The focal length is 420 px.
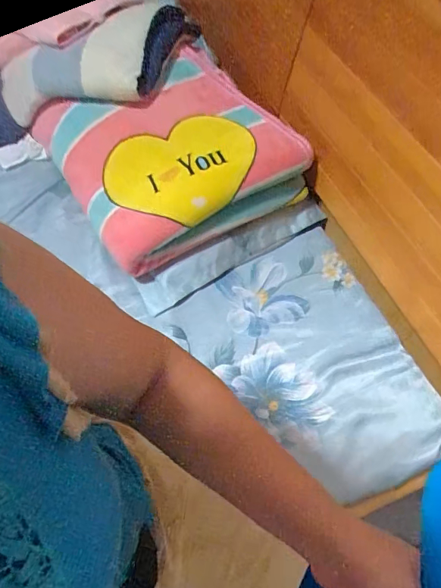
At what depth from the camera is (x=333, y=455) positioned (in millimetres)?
659

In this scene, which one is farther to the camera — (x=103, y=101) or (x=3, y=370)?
(x=103, y=101)

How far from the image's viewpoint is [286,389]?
0.706m

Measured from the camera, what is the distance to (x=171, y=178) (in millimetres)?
771

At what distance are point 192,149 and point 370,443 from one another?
596mm

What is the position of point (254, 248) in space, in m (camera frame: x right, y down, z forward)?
(0.069, -0.090, 0.846)

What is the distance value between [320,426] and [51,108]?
80.6 centimetres

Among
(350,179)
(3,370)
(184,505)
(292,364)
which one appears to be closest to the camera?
(3,370)

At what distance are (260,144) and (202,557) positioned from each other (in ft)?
2.354

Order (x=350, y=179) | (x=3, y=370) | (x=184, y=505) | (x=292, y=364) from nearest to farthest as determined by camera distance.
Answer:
(x=3, y=370)
(x=184, y=505)
(x=292, y=364)
(x=350, y=179)

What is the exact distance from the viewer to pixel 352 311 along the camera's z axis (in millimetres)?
798

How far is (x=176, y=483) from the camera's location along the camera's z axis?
485mm

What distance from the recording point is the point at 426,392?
714 mm

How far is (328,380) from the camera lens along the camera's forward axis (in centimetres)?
71.4

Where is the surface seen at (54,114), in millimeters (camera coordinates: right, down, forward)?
(-345, -373, 885)

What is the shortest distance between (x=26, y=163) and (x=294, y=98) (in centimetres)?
61.7

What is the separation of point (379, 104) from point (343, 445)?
0.527 meters

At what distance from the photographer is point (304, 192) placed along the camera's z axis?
85.4 cm

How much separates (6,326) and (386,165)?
0.708m

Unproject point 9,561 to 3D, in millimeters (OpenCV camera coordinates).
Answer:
(-111, 141, 223)

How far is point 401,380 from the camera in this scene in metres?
0.717

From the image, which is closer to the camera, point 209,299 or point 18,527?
point 18,527

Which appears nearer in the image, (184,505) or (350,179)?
(184,505)
